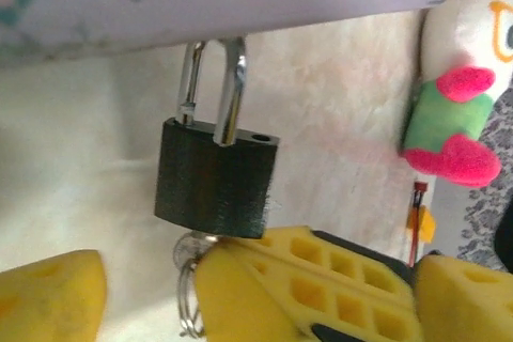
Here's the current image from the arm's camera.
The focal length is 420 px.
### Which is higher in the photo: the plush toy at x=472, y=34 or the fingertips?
the plush toy at x=472, y=34

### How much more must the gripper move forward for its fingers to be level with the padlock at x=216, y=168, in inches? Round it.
about 1 inch

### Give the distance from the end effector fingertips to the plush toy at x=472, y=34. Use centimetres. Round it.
about 32 centimetres

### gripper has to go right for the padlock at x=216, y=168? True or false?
false

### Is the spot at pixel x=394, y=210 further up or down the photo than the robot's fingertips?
up

